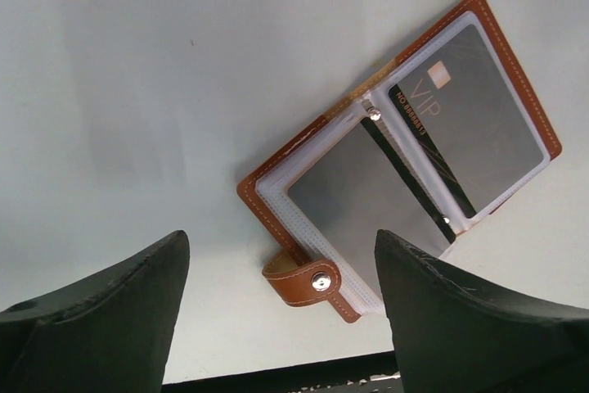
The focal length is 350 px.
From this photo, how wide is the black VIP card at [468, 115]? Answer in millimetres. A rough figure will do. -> 54 mm
